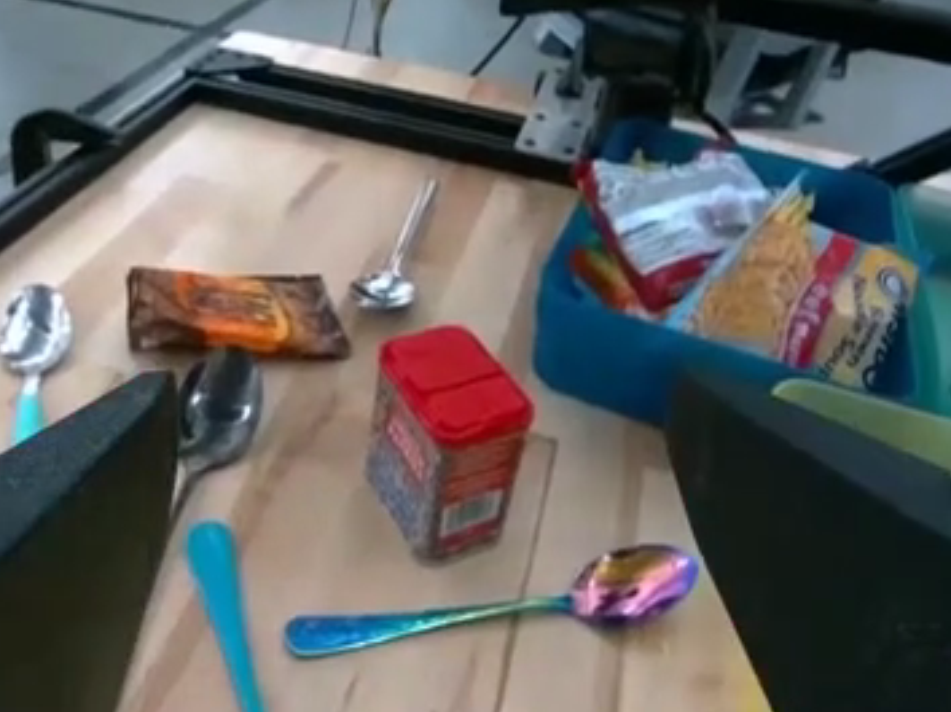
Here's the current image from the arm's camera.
To line up sideways with the brown snack wrapper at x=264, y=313, should the gripper move to the left or to the right?
=> left
When the brown snack wrapper is moved to the red lid, does it go right or left in the photo?
=> right
